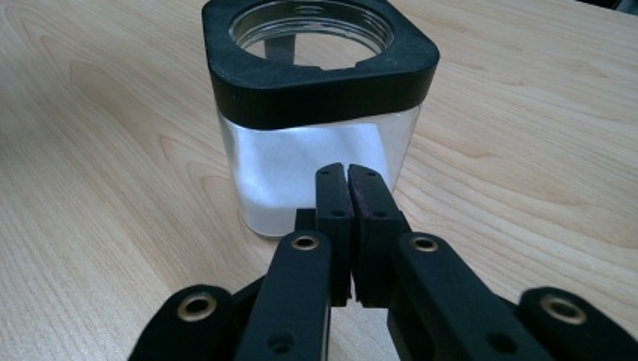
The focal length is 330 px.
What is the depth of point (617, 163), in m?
0.192
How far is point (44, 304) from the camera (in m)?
0.126
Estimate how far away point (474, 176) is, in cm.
18.0
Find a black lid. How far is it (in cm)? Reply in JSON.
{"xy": [273, 95], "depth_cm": 8.8}
